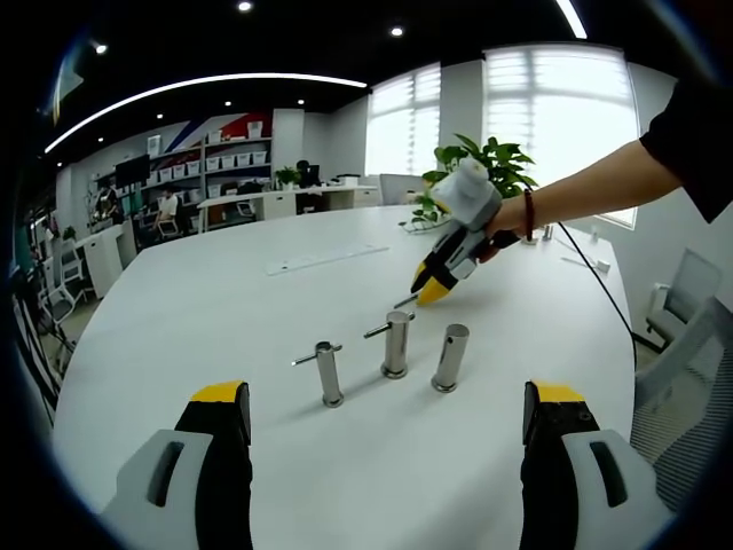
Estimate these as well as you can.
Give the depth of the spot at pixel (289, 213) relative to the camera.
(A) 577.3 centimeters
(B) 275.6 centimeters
(B) 275.6 centimeters

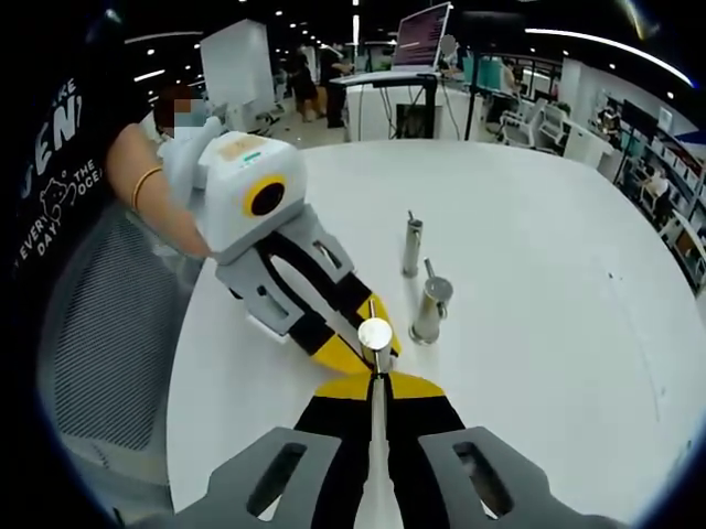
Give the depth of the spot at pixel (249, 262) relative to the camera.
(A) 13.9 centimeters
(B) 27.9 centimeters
(A) 13.9 centimeters

